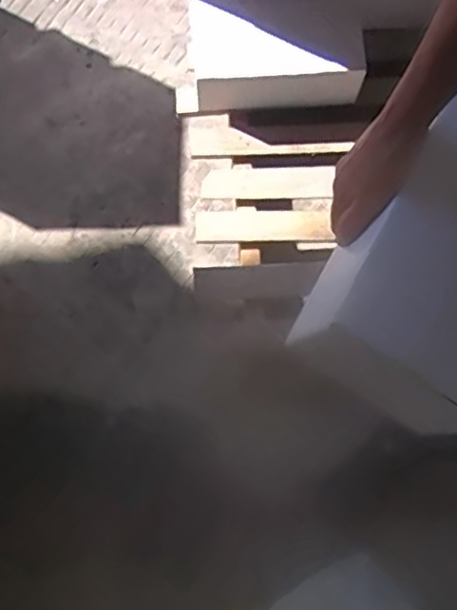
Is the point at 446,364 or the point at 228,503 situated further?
the point at 228,503

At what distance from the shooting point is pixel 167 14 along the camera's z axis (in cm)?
147.4

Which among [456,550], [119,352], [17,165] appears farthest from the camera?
[17,165]

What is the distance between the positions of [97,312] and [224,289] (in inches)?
10.15

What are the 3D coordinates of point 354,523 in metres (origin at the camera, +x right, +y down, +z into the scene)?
(0.219, 0.378, 1.074)

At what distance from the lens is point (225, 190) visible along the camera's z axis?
4.274ft

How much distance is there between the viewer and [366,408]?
3.707 ft

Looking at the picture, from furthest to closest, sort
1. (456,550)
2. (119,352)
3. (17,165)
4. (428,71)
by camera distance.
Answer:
1. (17,165)
2. (119,352)
3. (456,550)
4. (428,71)

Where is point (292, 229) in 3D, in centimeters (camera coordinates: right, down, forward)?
(12.3, -14.6, 123.9)

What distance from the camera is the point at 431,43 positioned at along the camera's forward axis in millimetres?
500

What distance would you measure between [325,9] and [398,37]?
0.498ft

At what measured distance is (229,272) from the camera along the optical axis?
1245 mm

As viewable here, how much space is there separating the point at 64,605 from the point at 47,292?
623mm

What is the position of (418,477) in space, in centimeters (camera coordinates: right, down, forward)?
(33.4, 30.3, 109.8)

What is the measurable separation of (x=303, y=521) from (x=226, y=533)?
0.144m

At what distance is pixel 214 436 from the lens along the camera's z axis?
45.76 inches

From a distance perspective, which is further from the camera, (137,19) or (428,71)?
(137,19)

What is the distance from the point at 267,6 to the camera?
49.25 inches

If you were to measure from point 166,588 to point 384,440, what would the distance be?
47.4 cm

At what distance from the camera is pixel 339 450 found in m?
1.122

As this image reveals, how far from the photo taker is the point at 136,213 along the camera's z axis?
1314 mm

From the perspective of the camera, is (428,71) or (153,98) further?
(153,98)

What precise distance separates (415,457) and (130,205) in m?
0.747
